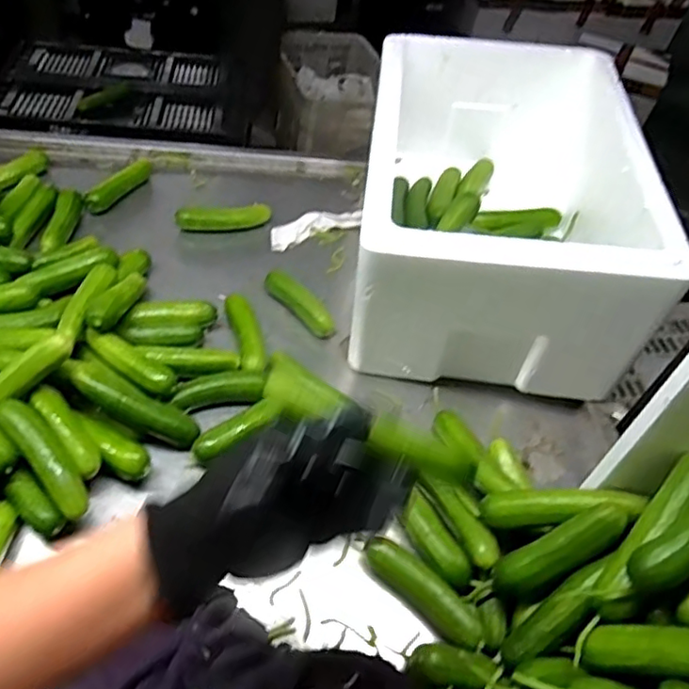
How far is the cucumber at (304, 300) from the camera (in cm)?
72.7
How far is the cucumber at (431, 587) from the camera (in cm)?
51.0
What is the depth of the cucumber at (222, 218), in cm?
82.7
